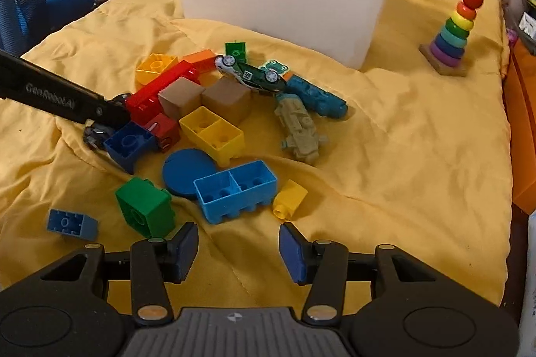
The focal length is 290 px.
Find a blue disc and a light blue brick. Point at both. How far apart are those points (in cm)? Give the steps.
Blue disc: pixel (189, 168), depth ≈ 20.0 cm
Light blue brick: pixel (235, 190), depth ≈ 17.8 cm
Difference in the image plane ≈ 3.5 cm
Depth difference = 20.0 − 17.8 = 2.2 cm
Straight-line distance = √(difference in the image plane² + depth difference²) = √(3.5² + 2.2²) = 4.1 cm
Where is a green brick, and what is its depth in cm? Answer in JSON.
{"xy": [146, 207], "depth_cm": 15.8}
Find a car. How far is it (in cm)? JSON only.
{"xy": [94, 136], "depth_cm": 21.3}
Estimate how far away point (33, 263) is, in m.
0.152
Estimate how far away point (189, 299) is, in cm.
15.4
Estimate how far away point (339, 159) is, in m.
0.213
